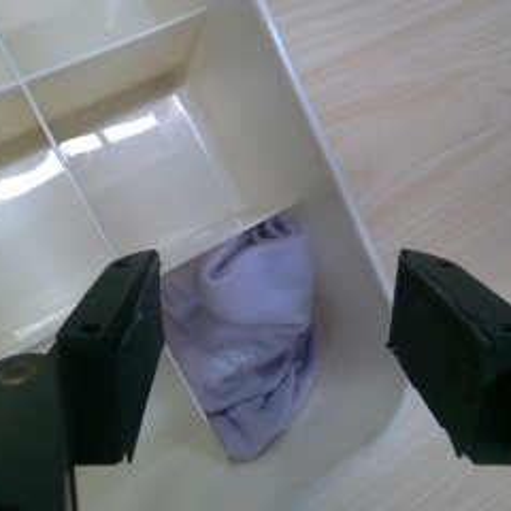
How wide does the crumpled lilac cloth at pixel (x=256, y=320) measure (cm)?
4.7
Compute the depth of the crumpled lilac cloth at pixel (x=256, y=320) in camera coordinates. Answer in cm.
15.1
